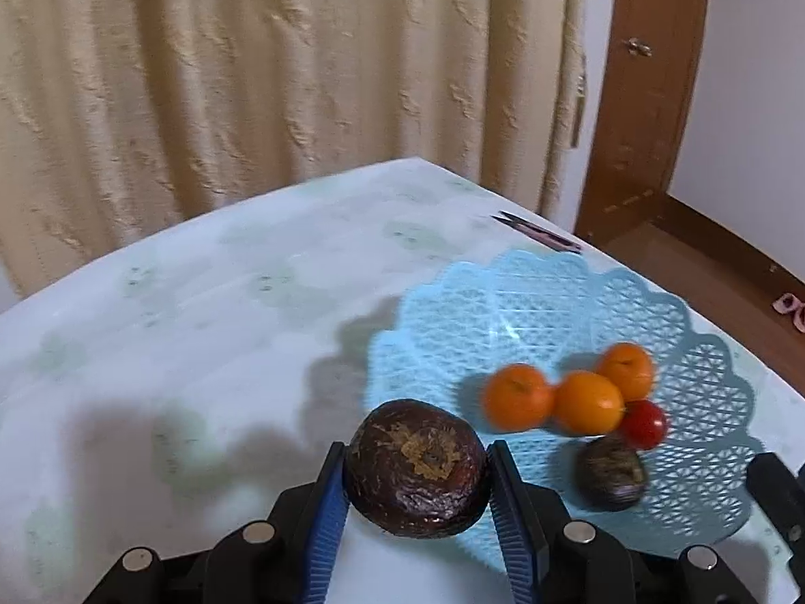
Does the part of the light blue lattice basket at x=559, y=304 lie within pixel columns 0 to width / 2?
No

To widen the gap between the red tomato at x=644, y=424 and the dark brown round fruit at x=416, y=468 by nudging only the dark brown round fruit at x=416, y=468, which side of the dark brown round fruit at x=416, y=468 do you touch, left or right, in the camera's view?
Right

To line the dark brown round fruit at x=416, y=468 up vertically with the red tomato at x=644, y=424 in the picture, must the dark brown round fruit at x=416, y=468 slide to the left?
No

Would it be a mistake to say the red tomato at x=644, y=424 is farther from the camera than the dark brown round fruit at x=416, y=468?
No

